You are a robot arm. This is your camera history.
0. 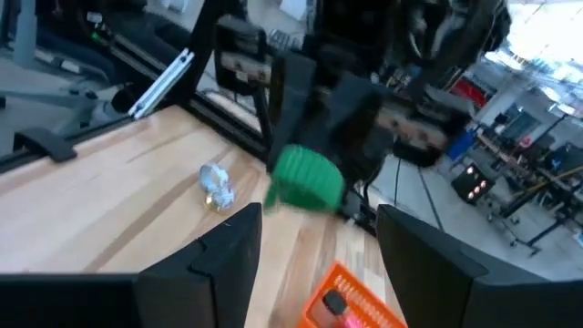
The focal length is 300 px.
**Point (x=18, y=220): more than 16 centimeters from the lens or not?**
Yes.

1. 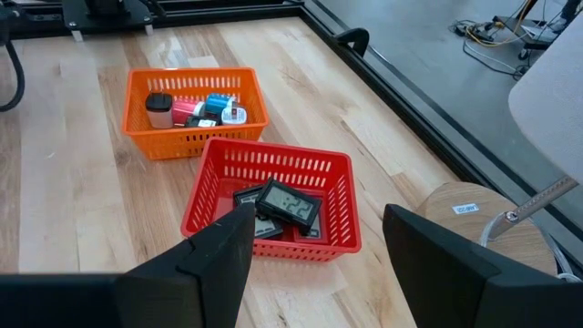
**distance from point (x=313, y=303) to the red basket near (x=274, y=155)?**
The distance separating point (x=313, y=303) and the red basket near (x=274, y=155) is roughly 15.2 centimeters.

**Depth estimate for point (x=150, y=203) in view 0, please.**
The distance between the lens and point (x=150, y=203) in view 0 is 36.9 centimeters.

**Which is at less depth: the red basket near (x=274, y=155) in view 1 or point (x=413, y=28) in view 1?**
Between the red basket near (x=274, y=155) in view 1 and point (x=413, y=28) in view 1, the one that comes first in depth is the red basket near (x=274, y=155) in view 1.

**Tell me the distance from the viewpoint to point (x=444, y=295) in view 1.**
Along the camera's viewing axis, point (x=444, y=295) in view 1 is 7.0 centimeters out.

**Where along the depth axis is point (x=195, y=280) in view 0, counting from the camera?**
From the lens, point (x=195, y=280) in view 0 is about 5.7 centimeters away.

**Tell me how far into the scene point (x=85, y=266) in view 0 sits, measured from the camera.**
The depth of point (x=85, y=266) in view 0 is 27.6 centimeters.

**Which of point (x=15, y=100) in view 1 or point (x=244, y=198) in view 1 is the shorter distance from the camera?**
From the camera's viewpoint, the closer of point (x=15, y=100) in view 1 and point (x=244, y=198) in view 1 is point (x=244, y=198) in view 1.

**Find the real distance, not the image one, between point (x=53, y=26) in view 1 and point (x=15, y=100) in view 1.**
In the real scene, point (x=53, y=26) in view 1 and point (x=15, y=100) in view 1 are separated by 16.5 centimeters, point to point.

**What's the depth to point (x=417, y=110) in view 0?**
Point (x=417, y=110) in view 0 appears at a camera distance of 19.1 centimeters.

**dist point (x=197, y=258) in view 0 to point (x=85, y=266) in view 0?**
The direct distance between point (x=197, y=258) in view 0 and point (x=85, y=266) in view 0 works out to 28.2 centimeters.

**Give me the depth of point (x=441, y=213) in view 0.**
Looking through the camera, point (x=441, y=213) in view 0 is about 359.7 centimeters away.

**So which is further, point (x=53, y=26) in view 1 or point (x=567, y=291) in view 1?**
In terms of distance to the camera, between point (x=53, y=26) in view 1 and point (x=567, y=291) in view 1 the larger belongs to point (x=53, y=26) in view 1.

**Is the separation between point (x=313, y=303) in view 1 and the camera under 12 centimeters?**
No.

